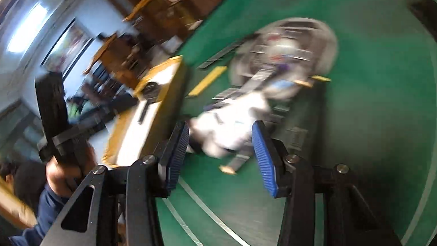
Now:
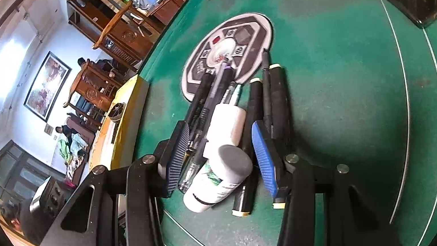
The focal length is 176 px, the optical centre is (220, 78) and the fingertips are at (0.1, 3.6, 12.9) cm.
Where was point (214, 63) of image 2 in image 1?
[272, 61]
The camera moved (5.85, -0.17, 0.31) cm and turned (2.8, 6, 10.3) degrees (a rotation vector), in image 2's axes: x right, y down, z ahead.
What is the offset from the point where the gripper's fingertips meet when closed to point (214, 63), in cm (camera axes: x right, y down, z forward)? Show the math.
In image 1: (272, 61)
Lens distortion: small
Without the rotation = (272, 61) rotated by (-2.8, -6, -10.3) degrees = (249, 63)
Disparity in x = 249 − 214 = 35 px
Pixels from centre = 249 − 220 = 29 px
Depth = (focal length × move right − pixels from centre × move ahead) / disparity = (176 × 5.85 − 29 × 0.31) / 35 = (1029.6 − 8.99) / 35 = 1020.61 / 35 = 29.2 cm
Right of the camera = (x − centre x) × depth / focal length = (214 − 220) × 29.2 / 176 = -1.0 cm
Down from the camera = (y − centre y) × depth / focal length = (63 − 78) × 29.2 / 176 = -2.5 cm
From the fingertips = (right, down, depth) − fingertips = (-1.0, -2.5, 29.2) − (0.1, 3.6, 12.9) = (-1.1, -6.1, 16.3) cm
If I closed now, would that point be between the fingertips? no
